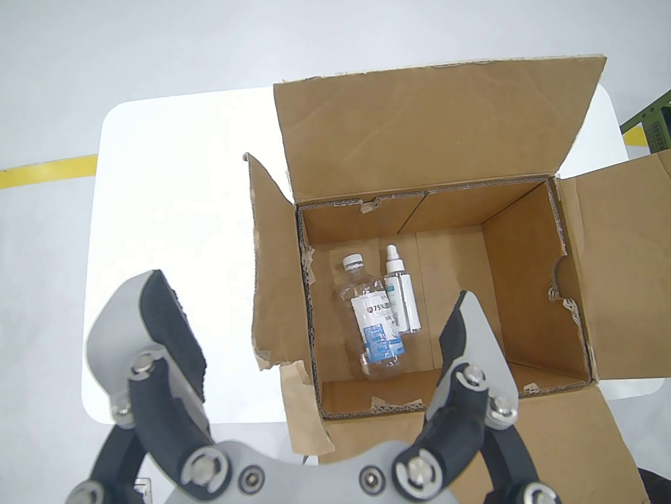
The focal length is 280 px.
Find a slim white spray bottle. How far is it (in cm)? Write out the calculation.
Pixel: (400, 296)
Endpoints: (390, 244), (408, 333)
Size in pixels = √((408 − 390)² + (333 − 244)²) = 91 px
Real size ≈ 13.8 cm
Distance = focal length × real size / size in pixels = 280 × 13.8 / 91 = 42.5 cm
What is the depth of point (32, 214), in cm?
115.0
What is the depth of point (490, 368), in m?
0.089
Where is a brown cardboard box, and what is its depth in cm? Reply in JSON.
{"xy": [527, 296], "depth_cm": 36.9}
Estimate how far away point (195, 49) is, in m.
1.238
